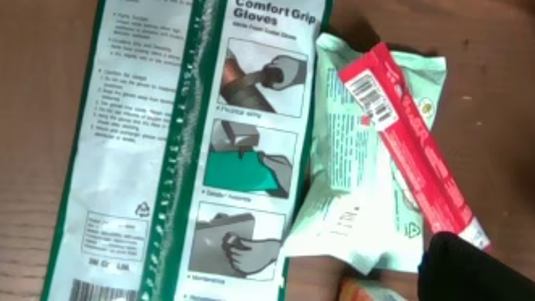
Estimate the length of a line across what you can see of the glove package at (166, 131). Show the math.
Actual size ≈ 13.2 cm
Opposite edges: (78, 117), (305, 154)
Apparent size = √((305 - 78)² + (154 - 117)²) = 230 px
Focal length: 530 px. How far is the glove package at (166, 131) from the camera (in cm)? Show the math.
Distance from the camera = focal length × actual size / apparent size = 530 × 13.2 / 230 = 30.4 cm
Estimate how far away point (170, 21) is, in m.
0.303
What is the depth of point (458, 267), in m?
0.080
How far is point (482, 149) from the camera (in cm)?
32.9
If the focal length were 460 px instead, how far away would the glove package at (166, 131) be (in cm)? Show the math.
Distance from the camera = focal length × actual size / apparent size = 460 × 13.2 / 230 = 26.4 cm
